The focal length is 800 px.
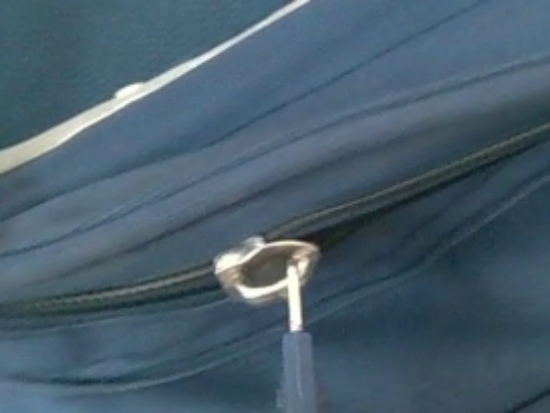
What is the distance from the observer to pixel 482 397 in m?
0.12

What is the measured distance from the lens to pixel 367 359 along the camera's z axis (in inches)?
4.90

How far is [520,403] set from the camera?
12.2 centimetres

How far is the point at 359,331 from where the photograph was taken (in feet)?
0.41

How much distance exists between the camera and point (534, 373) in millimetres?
121

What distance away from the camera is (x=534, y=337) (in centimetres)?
12.1

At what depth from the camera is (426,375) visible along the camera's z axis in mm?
123

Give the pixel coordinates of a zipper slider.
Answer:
[268, 266]
